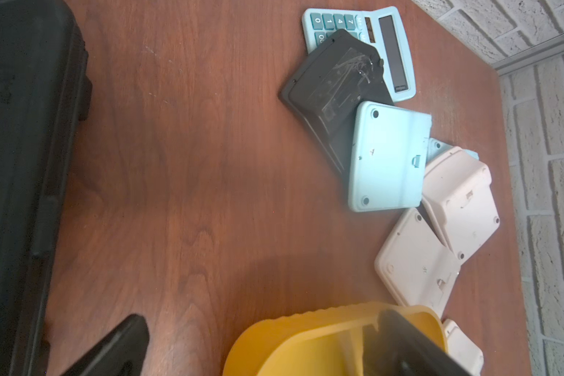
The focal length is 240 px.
What is the light blue calculator located at [375, 27]'s position relative to the fingertips, in the tool frame?
[1] left by 15.0cm / up by 11.4cm / forward by 32.1cm [2] left by 15.0cm / down by 11.4cm / forward by 32.1cm [3] right by 15.0cm / down by 11.4cm / forward by 32.1cm [4] right by 15.0cm / up by 11.4cm / forward by 32.1cm
[4]
